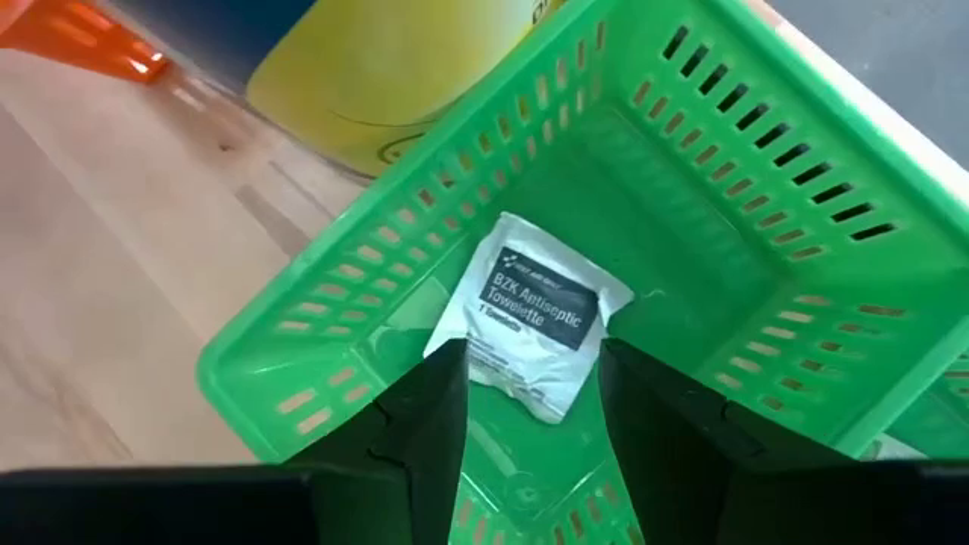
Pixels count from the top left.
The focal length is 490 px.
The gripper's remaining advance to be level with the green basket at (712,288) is 0.05 meters.
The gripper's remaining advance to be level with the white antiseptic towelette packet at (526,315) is 0.05 meters.
